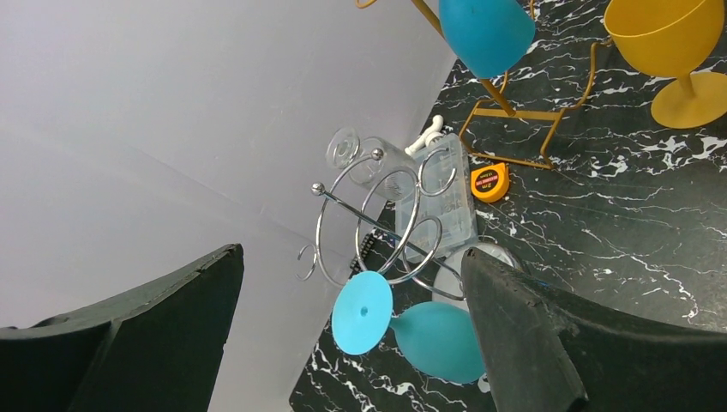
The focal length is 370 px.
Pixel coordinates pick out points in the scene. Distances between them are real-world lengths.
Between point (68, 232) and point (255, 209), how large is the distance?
0.257 metres

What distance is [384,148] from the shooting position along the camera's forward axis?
461 mm

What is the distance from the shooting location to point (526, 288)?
0.097 metres

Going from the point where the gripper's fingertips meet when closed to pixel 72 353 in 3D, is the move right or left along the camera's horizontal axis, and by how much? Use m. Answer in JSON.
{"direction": "left", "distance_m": 0.045}

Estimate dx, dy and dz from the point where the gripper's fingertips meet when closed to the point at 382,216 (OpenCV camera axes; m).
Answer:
(0.055, -0.003, 0.600)

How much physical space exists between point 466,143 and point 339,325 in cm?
43.5

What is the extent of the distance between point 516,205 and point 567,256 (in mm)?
108

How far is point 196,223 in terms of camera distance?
579 millimetres

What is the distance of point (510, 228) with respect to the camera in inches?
20.92

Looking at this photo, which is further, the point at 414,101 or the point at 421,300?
the point at 414,101

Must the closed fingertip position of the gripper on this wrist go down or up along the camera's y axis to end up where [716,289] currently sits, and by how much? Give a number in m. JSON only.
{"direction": "down", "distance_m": 0.058}

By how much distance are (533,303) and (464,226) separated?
477 millimetres

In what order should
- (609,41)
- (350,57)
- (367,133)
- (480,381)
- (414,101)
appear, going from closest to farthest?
(480,381)
(609,41)
(350,57)
(367,133)
(414,101)

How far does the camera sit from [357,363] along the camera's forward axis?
0.637 meters

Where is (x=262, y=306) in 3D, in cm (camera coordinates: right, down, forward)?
(-16.9, 17.4, 66.5)

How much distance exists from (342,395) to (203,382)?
0.584 metres

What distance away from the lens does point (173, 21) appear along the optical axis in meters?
0.510

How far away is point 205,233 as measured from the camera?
0.588 metres

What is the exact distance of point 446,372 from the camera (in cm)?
37.6

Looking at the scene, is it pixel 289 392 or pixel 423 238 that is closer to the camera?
pixel 423 238

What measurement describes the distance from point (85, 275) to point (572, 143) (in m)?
0.707

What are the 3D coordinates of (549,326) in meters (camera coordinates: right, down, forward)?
(0.043, 0.026, 0.082)

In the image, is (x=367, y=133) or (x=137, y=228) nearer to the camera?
(x=137, y=228)

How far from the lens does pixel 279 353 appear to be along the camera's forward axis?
27.71 inches

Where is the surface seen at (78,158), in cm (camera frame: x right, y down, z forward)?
(-36.9, -6.8, 48.5)

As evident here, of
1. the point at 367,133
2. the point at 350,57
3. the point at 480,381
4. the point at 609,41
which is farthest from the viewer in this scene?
the point at 367,133

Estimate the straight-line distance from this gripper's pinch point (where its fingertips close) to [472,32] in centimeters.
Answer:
34.4
